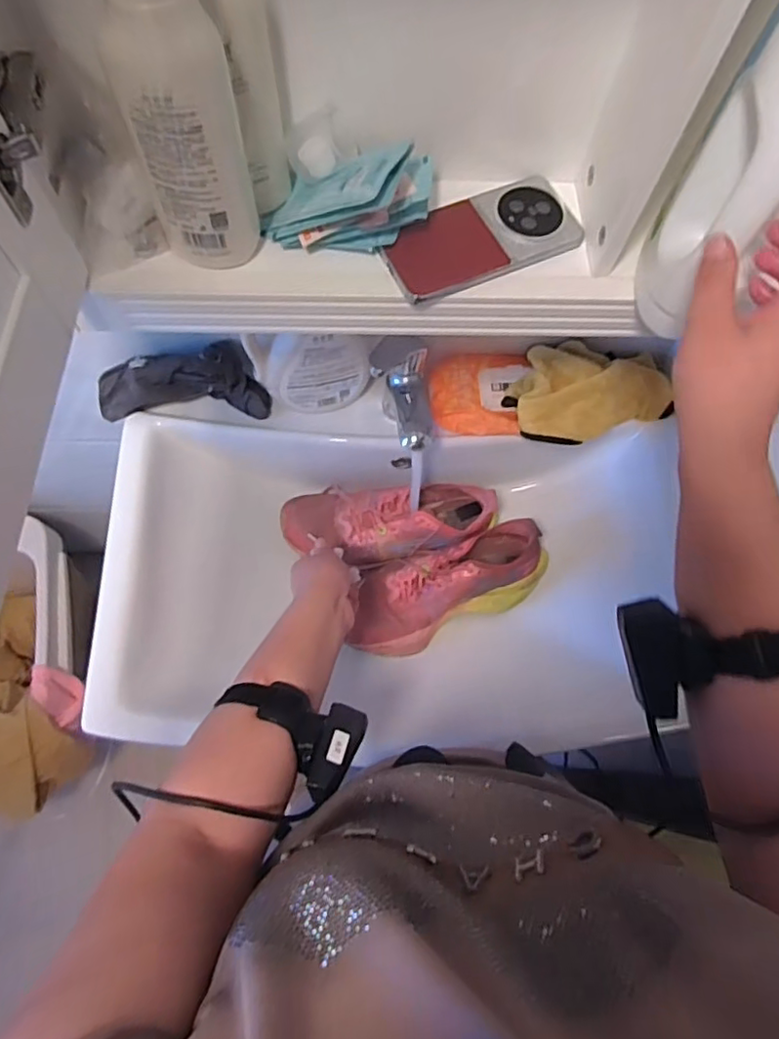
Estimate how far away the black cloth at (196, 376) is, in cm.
77.8
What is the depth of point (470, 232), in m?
0.50
